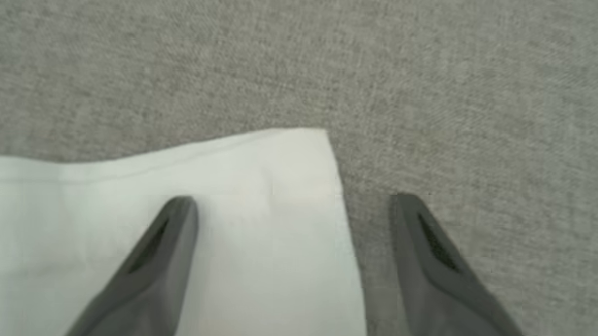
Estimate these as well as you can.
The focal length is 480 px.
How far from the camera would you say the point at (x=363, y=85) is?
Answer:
The camera sees the point at (x=363, y=85) at a depth of 128 mm.
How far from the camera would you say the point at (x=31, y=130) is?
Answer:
The camera sees the point at (x=31, y=130) at a depth of 111 mm.
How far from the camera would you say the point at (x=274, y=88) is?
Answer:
The camera sees the point at (x=274, y=88) at a depth of 124 mm.
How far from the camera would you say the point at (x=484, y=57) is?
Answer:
The camera sees the point at (x=484, y=57) at a depth of 137 mm.
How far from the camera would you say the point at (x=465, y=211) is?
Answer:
The camera sees the point at (x=465, y=211) at a depth of 123 mm.
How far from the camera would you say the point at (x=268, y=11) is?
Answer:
The camera sees the point at (x=268, y=11) at a depth of 130 mm.
